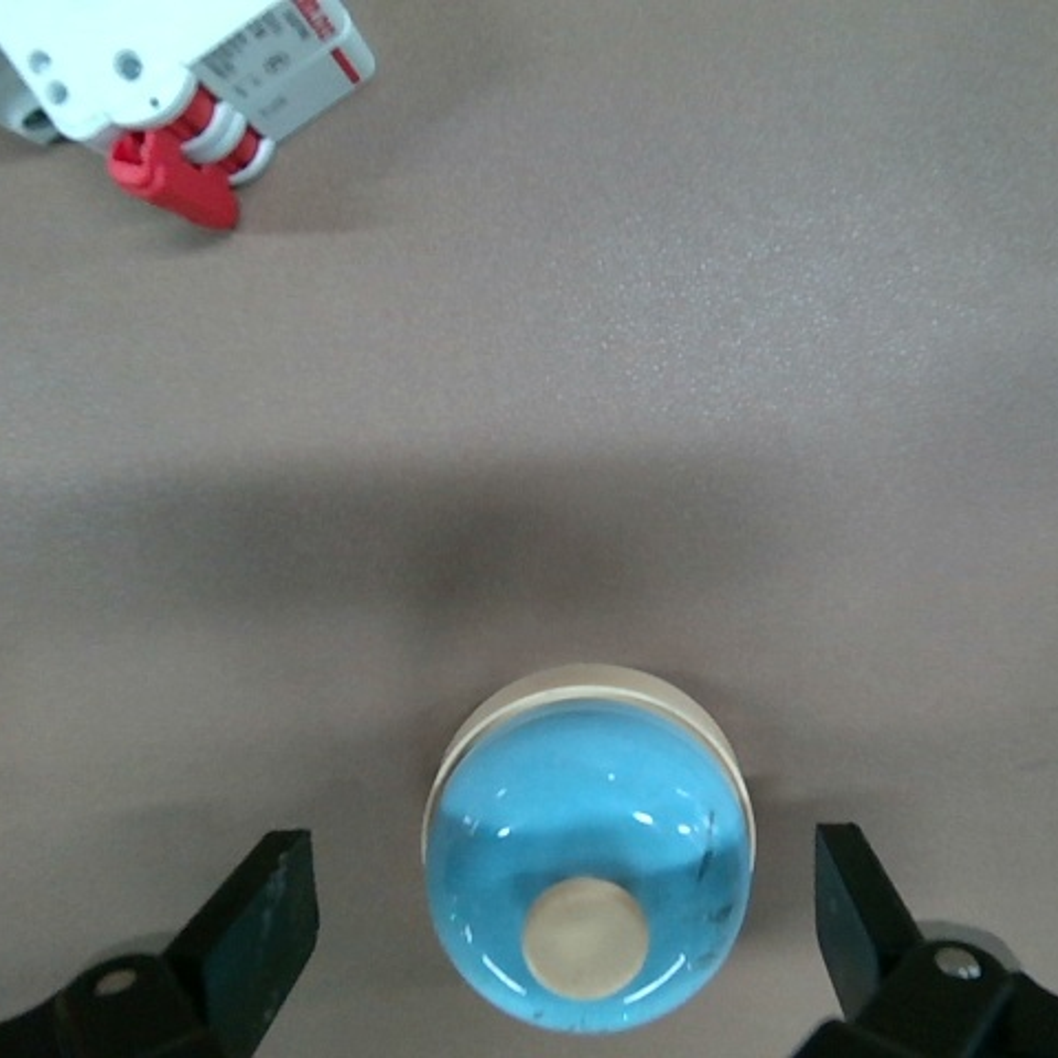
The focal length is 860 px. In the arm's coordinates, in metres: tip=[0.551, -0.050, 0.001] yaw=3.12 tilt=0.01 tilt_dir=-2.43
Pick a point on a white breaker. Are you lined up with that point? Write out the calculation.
White breaker: at (186, 89)
Spot straight below the gripper: (563, 843)
Gap right in the picture ≈ -0.051 m
Gap up in the picture ≈ 0.128 m
Picture right, in the arm's axes = (cos(yaw), sin(yaw)) = (cos(3.12), sin(3.12)) = (-1.000, 0.022)
Picture up, in the arm's axes = (-sin(yaw), cos(yaw)) = (-0.022, -1.000)
Move = gap right × picture right + gap up × picture up = -0.051 × (-1.000, 0.022) + 0.128 × (-0.022, -1.000) = (0.048, -0.129) m
New position = tip + move = (0.551, -0.050) + (0.048, -0.129) = (0.599, -0.179) m
Length of the move = √(0.048² + (-0.129)²) = 0.138 m
Lined up (within 0.02 m)? 0.138 ≥ 0.02, so no
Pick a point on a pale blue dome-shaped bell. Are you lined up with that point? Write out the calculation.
Pale blue dome-shaped bell: at (587, 821)
Spot straight below the gripper: (563, 843)
Gap right in the picture ≈ 0.006 m
Gap up in the picture ≈ 0.015 m
Picture right, in the arm's axes = (cos(yaw), sin(yaw)) = (cos(3.12), sin(3.12)) = (-1.000, 0.022)
Picture up, in the arm's axes = (-sin(yaw), cos(yaw)) = (-0.022, -1.000)
Move = gap right × picture right + gap up × picture up = 0.006 × (-1.000, 0.022) + 0.015 × (-0.022, -1.000) = (-0.006, -0.015) m
New position = tip + move = (0.551, -0.050) + (-0.006, -0.015) = (0.545, -0.065) m
Length of the move = √((-0.006)² + (-0.015)²) = 0.016 m
Lined up (within 0.02 m)? 0.016 < 0.02, so yes
